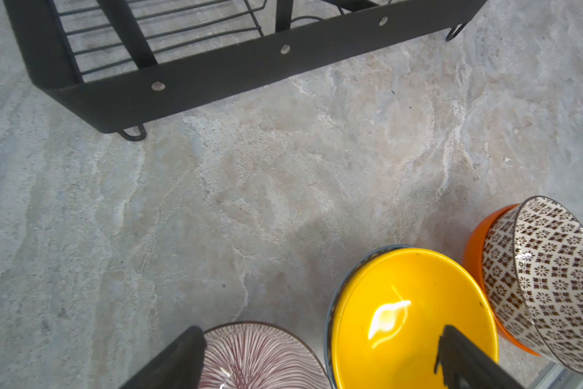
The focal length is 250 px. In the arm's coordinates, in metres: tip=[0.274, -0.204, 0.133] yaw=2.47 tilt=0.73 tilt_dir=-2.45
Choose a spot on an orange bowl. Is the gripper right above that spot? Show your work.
Orange bowl: pixel (472, 263)
Going straight down, the gripper lands at: (293, 298)
Offset right in the image: about 0.145 m
Offset up in the image: about 0.027 m
Image right, in the arm's axes = (cos(yaw), sin(yaw)) = (cos(2.47), sin(2.47)) = (-0.783, 0.622)
Image up, in the arm's axes = (-sin(yaw), cos(yaw)) = (-0.622, -0.783)
Move = offset right * image right + offset up * image up = 0.145 * (-0.783, 0.622) + 0.027 * (-0.622, -0.783) = (-0.130, 0.069) m
Target = tip + move = (0.274, -0.204) + (-0.130, 0.069) = (0.144, -0.135) m
Length of the move = sqrt((-0.130)^2 + 0.069^2) = 0.147 m
Lined up (within 0.02 m)? 0.147 >= 0.02, so no
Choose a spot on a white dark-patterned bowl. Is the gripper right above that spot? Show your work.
White dark-patterned bowl: pixel (263, 371)
Going straight down, the gripper lands at: (293, 298)
Offset right in the image: about -0.022 m
Offset up in the image: about -0.030 m
Image right, in the arm's axes = (cos(yaw), sin(yaw)) = (cos(2.47), sin(2.47)) = (-0.783, 0.622)
Image up, in the arm's axes = (-sin(yaw), cos(yaw)) = (-0.622, -0.783)
Move = offset right * image right + offset up * image up = -0.022 * (-0.783, 0.622) + (-0.030) * (-0.622, -0.783) = (0.036, 0.010) m
Target = tip + move = (0.274, -0.204) + (0.036, 0.010) = (0.310, -0.194) m
Length of the move = sqrt(0.036^2 + 0.010^2) = 0.037 m
Lined up (within 0.02 m)? 0.037 >= 0.02, so no
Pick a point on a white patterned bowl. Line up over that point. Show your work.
White patterned bowl: pixel (550, 292)
Going straight down, the gripper lands at: (293, 298)
Offset right in the image: about 0.230 m
Offset up in the image: about 0.003 m
Image right, in the arm's axes = (cos(yaw), sin(yaw)) = (cos(2.47), sin(2.47)) = (-0.783, 0.622)
Image up, in the arm's axes = (-sin(yaw), cos(yaw)) = (-0.622, -0.783)
Move = offset right * image right + offset up * image up = 0.230 * (-0.783, 0.622) + 0.003 * (-0.622, -0.783) = (-0.182, 0.141) m
Target = tip + move = (0.274, -0.204) + (-0.182, 0.141) = (0.092, -0.063) m
Length of the move = sqrt((-0.182)^2 + 0.141^2) = 0.230 m
Already lined up (within 0.02 m)? 0.230 >= 0.02, so no
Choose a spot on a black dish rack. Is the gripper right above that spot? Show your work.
Black dish rack: pixel (137, 49)
Going straight down, the gripper lands at: (293, 298)
Offset right in the image: about -0.102 m
Offset up in the image: about 0.141 m
Image right, in the arm's axes = (cos(yaw), sin(yaw)) = (cos(2.47), sin(2.47)) = (-0.783, 0.622)
Image up, in the arm's axes = (-sin(yaw), cos(yaw)) = (-0.622, -0.783)
Move = offset right * image right + offset up * image up = -0.102 * (-0.783, 0.622) + 0.141 * (-0.622, -0.783) = (-0.008, -0.174) m
Target = tip + move = (0.274, -0.204) + (-0.008, -0.174) = (0.266, -0.378) m
Length of the move = sqrt((-0.008)^2 + (-0.174)^2) = 0.174 m
Lined up (within 0.02 m)? 0.174 >= 0.02, so no
